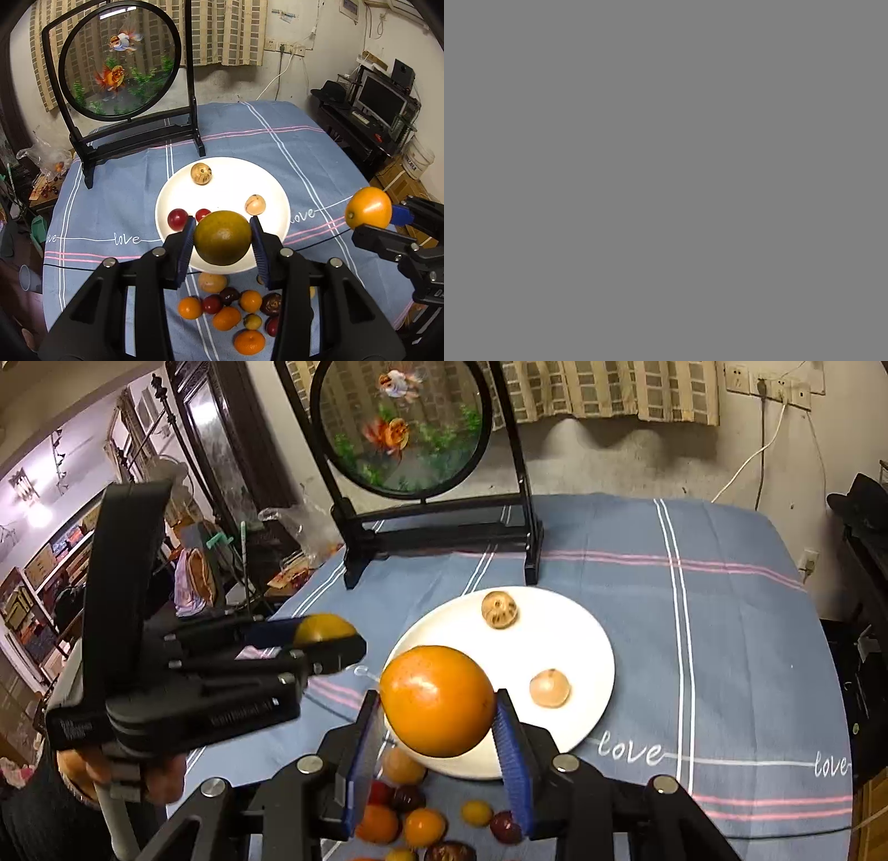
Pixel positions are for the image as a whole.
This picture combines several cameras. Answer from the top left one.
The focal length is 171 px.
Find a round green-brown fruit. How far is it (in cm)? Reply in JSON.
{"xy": [222, 237], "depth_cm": 9.6}
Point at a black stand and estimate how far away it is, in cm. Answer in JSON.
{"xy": [119, 64], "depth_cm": 26.2}
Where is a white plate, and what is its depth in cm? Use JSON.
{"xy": [275, 192], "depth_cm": 34.3}
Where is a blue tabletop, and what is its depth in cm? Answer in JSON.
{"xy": [116, 194], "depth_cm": 35.1}
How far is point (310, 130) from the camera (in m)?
0.51
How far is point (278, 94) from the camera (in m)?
1.11
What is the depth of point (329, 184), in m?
0.37
